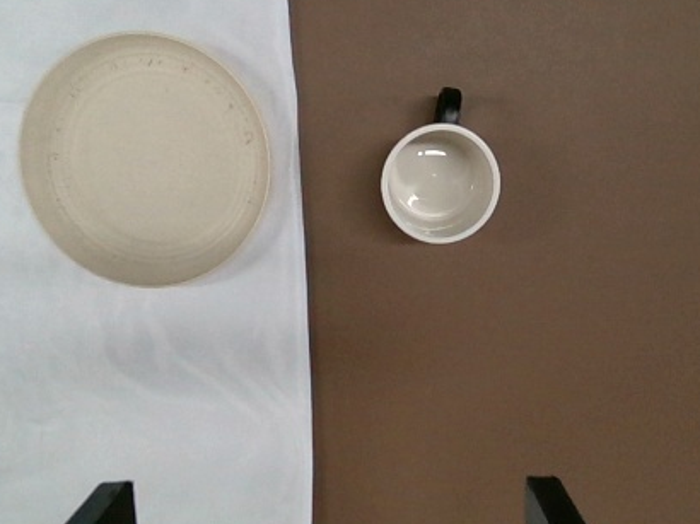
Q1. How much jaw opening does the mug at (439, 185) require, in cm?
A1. 10.3 cm

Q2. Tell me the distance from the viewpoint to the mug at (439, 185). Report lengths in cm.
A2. 60.7 cm

